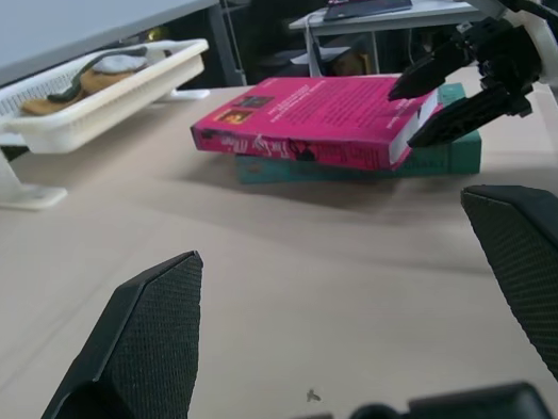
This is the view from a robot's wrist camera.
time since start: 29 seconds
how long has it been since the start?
29 seconds
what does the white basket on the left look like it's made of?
plastic
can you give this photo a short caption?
robot gripper reaching for stacked books
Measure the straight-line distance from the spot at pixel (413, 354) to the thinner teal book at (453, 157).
20.7 cm.
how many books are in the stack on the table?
two
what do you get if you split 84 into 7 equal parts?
each part is 12, since 84 divided by 7 is 12.
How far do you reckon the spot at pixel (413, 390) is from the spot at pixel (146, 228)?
28.6 cm.
